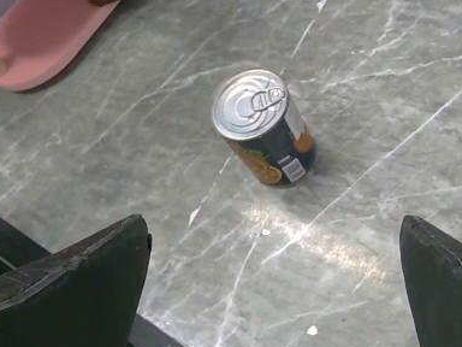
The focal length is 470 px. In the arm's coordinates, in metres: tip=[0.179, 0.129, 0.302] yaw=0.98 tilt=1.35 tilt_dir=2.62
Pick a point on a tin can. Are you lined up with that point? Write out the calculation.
Tin can: pixel (254, 113)
Spot straight below the gripper: (390, 338)
Gap right in the picture: about -0.088 m
Gap up in the picture: about 0.176 m
Picture right, in the arm's axes = (cos(yaw), sin(yaw)) = (cos(0.98), sin(0.98)) = (0.557, 0.830)
Picture up, in the arm's axes = (-sin(yaw), cos(yaw)) = (-0.830, 0.557)
Move = gap right * picture right + gap up * picture up = -0.088 * (0.557, 0.830) + 0.176 * (-0.830, 0.557) = (-0.195, 0.025) m
Target = tip + move = (0.179, 0.129) + (-0.195, 0.025) = (-0.016, 0.154) m
Length of the move = sqrt((-0.195)^2 + 0.025^2) = 0.197 m
Lined up (within 0.02 m)? 0.197 >= 0.02, so no
